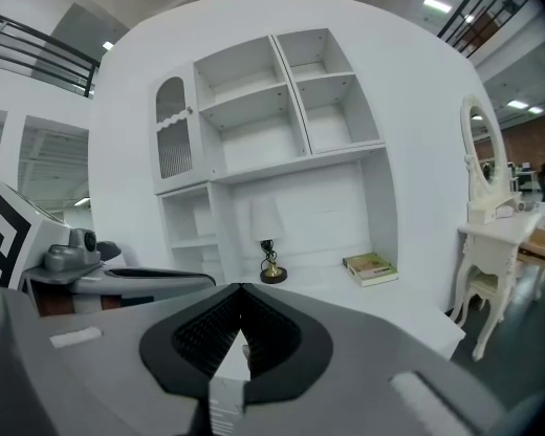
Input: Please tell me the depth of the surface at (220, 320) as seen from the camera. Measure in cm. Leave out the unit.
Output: 7.8
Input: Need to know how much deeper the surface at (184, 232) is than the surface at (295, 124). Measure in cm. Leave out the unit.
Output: 15.2
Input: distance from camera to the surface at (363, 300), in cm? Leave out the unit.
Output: 49.7
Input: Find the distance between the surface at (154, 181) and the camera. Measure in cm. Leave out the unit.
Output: 58.7
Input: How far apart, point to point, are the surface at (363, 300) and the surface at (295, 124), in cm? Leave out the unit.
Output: 71.9
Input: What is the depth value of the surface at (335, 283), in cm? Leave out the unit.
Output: 63.4
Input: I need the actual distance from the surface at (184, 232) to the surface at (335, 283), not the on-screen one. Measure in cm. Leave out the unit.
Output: 76.9
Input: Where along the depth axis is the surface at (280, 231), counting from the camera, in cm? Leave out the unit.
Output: 67.5
